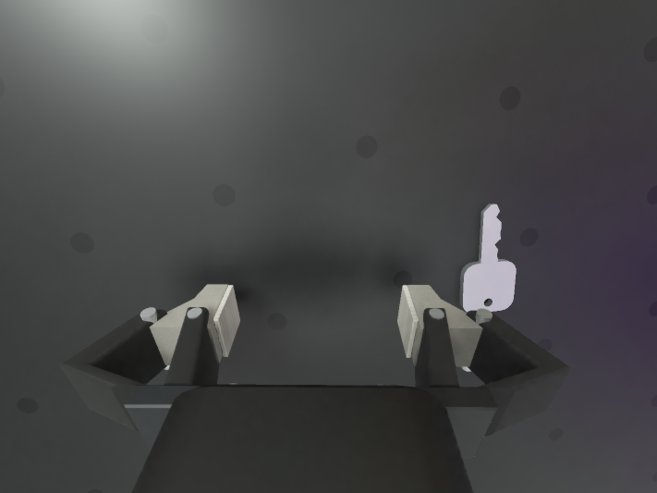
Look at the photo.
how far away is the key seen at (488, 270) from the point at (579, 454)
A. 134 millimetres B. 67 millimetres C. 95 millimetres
A
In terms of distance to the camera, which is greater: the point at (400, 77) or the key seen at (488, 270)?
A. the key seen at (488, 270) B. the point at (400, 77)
A
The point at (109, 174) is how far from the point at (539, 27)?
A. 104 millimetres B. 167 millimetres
B
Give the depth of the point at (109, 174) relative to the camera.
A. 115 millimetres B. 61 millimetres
A
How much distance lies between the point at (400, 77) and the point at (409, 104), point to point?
10 millimetres.
